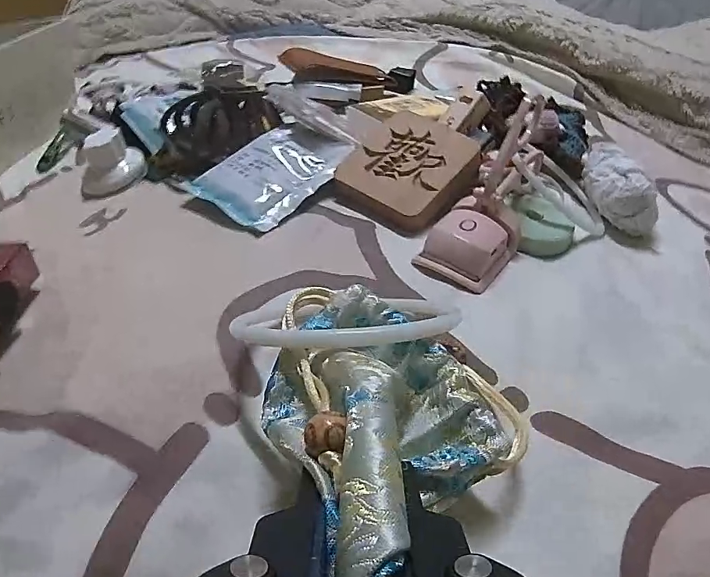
Please compute the straight-line distance between the rumpled beige blanket at (511, 19) and the spot at pixel (651, 342). 46.4 centimetres
Can you tell me which is farther away, the wooden plaque at (409, 167) or the blue-and-gold brocade pouch at (386, 410)? the wooden plaque
Using depth, how far is the spot at pixel (378, 178) from the mask packet at (261, 179)? 7.0 centimetres
